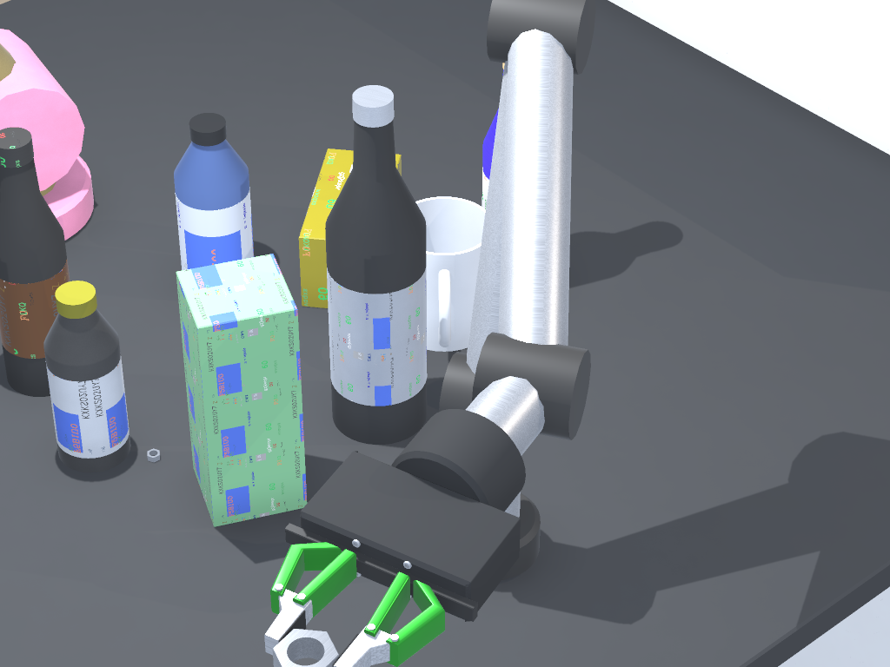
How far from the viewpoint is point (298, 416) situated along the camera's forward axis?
172.4 cm

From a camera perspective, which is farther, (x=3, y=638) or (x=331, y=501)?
(x=3, y=638)

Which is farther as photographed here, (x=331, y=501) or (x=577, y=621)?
(x=577, y=621)

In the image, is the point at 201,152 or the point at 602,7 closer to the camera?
the point at 201,152

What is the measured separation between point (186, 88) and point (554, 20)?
758 millimetres

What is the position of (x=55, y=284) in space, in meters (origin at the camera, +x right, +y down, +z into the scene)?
(-0.305, -0.038, 1.827)

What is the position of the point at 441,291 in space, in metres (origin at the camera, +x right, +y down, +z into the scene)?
(-0.003, -0.034, 1.862)

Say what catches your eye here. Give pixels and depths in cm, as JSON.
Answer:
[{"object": "bottle", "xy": [86, 383], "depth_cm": 175.8}]

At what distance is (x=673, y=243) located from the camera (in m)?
2.050

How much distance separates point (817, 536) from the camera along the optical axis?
1.759 meters

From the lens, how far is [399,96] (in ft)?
7.333

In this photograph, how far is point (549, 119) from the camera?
5.019 feet

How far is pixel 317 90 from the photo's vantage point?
7.360 feet

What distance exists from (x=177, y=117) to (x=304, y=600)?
0.983 meters

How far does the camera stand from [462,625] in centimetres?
168.6

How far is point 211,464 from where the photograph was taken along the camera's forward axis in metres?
1.726

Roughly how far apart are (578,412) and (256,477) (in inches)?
14.62

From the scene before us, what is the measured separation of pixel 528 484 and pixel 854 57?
0.589 metres
